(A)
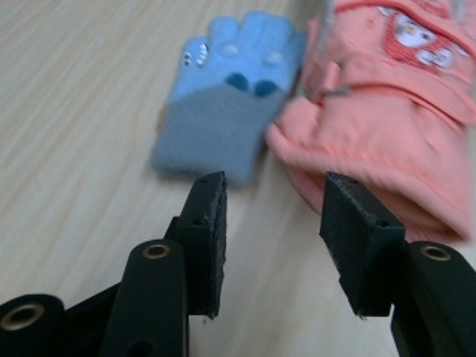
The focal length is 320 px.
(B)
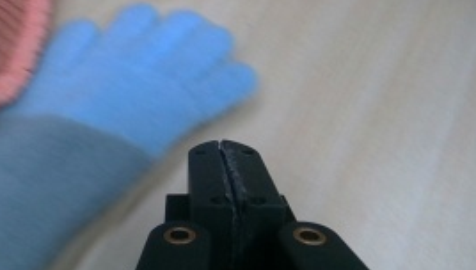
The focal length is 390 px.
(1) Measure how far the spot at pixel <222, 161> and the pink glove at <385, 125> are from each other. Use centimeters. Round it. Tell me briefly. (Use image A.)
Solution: About 8cm.
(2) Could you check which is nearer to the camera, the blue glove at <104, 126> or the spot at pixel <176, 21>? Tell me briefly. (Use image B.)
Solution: Closer: the blue glove at <104, 126>
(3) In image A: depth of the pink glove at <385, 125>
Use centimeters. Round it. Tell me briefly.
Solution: Somewhere near 13cm.
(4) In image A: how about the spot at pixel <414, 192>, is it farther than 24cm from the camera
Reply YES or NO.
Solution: NO
